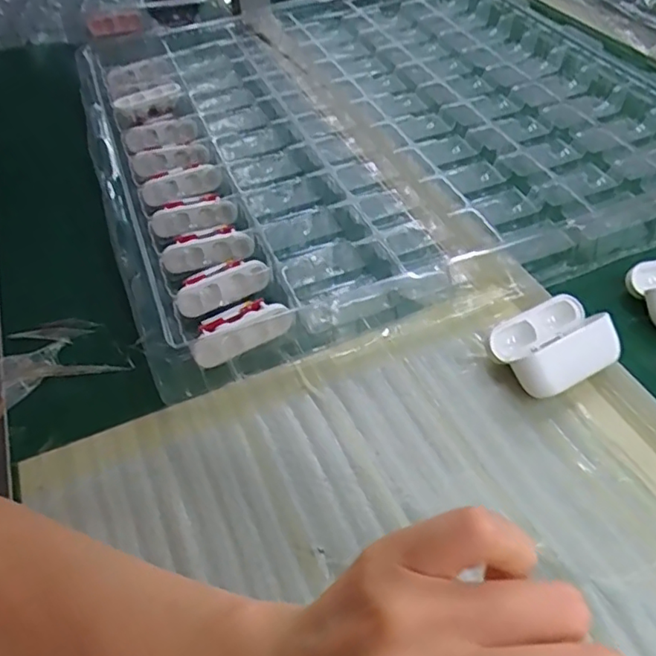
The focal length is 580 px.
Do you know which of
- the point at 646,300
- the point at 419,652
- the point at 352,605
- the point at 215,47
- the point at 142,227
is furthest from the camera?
the point at 215,47

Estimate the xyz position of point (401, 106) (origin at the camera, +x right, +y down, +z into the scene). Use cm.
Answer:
(6.8, -20.5, 54.1)

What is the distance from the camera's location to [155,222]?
429 mm

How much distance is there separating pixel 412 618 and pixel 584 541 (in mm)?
163

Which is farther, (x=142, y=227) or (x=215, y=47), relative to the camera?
(x=215, y=47)

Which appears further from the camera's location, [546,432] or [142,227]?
[142,227]

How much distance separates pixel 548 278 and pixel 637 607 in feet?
0.68

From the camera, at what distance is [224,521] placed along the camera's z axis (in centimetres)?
29.4

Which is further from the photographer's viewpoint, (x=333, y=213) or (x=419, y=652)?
(x=333, y=213)

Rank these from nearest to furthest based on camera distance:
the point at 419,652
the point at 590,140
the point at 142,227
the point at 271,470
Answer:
the point at 419,652 < the point at 271,470 < the point at 142,227 < the point at 590,140

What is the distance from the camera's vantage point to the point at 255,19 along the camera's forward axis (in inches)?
27.68

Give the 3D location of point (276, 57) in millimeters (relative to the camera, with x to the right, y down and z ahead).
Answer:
(-58, -303, 653)

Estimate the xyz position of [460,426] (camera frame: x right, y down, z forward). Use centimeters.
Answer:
(7.2, 5.4, 31.8)

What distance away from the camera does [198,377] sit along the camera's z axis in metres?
0.33

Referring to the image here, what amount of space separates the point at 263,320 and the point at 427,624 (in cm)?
22.4

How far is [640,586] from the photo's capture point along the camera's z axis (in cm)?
25.4

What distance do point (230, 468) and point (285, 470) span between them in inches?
1.18

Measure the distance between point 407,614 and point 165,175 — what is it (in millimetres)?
402

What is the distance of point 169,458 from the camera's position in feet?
1.04

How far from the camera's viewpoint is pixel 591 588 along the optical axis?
0.832 feet

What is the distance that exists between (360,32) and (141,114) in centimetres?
25.3

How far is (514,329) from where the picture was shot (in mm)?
342

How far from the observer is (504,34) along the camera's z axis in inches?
24.44
